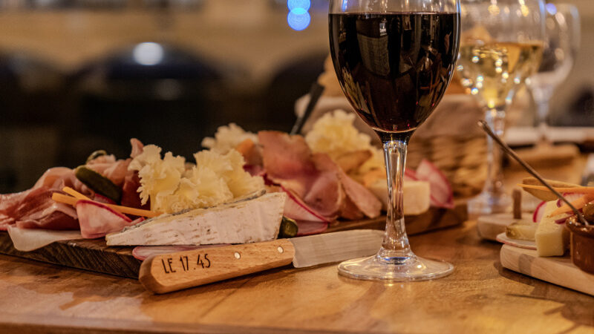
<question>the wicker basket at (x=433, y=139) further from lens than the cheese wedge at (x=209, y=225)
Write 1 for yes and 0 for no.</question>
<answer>1</answer>
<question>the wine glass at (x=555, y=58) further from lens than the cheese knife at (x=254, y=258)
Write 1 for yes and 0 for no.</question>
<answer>1</answer>
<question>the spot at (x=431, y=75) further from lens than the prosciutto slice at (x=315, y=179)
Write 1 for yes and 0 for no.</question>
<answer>0</answer>
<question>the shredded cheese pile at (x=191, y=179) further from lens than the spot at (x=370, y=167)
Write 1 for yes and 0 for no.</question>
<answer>0</answer>
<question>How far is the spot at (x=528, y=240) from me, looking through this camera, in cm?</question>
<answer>Along the camera's viewing axis, the spot at (x=528, y=240) is 77.0 cm out.</answer>
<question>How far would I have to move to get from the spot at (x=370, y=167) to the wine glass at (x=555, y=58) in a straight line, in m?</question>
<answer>Going straight from the spot at (x=370, y=167) to the wine glass at (x=555, y=58) covers 0.598 m.</answer>
